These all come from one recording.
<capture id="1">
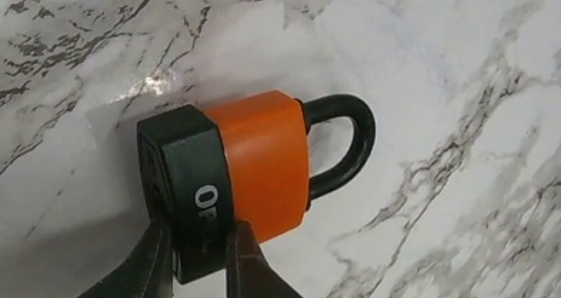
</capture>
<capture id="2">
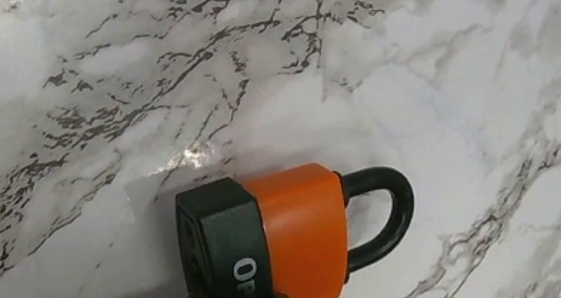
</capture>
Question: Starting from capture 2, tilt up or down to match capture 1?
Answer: down

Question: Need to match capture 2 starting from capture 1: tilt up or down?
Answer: up

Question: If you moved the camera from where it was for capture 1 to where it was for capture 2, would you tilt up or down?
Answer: up

